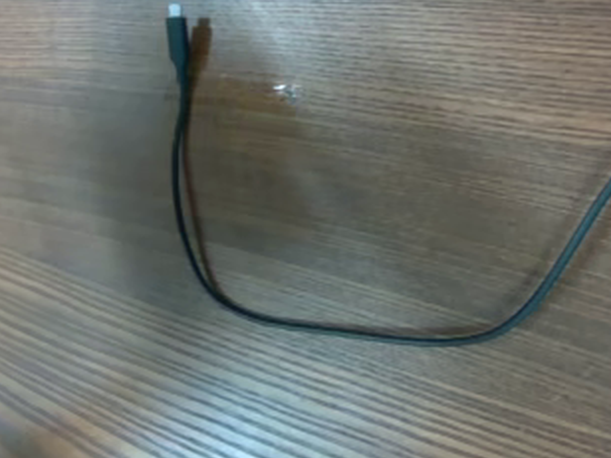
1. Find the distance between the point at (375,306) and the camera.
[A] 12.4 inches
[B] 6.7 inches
A
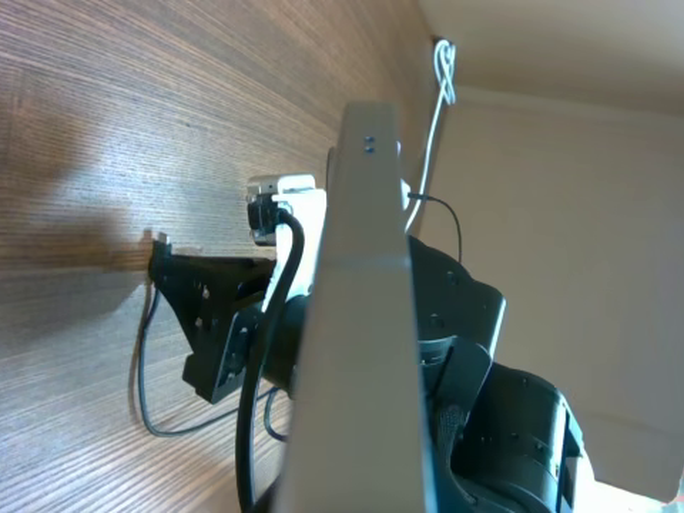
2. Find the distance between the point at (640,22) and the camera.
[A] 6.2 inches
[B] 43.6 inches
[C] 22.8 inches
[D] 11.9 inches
C
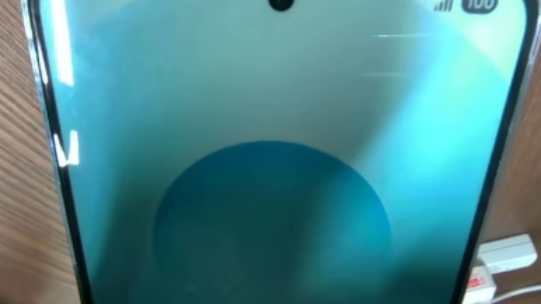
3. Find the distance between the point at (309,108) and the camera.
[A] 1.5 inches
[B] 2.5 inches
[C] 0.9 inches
B
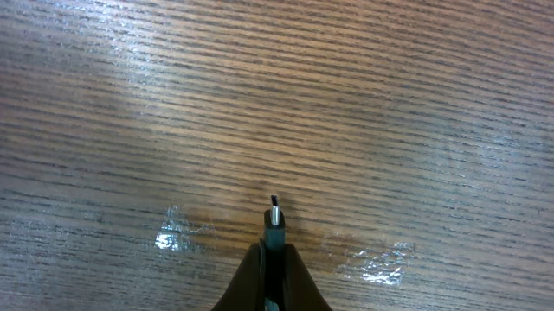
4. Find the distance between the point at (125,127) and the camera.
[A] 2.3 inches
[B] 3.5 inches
B
